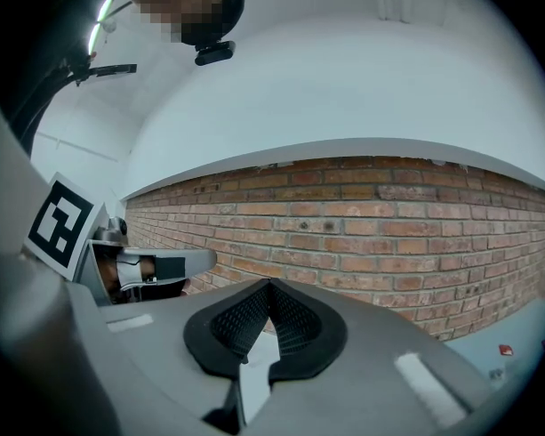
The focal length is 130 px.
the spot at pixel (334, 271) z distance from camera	39.9 centimetres
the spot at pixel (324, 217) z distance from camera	43.6 centimetres
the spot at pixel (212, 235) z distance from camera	62.6 centimetres
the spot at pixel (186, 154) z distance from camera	58.8 centimetres
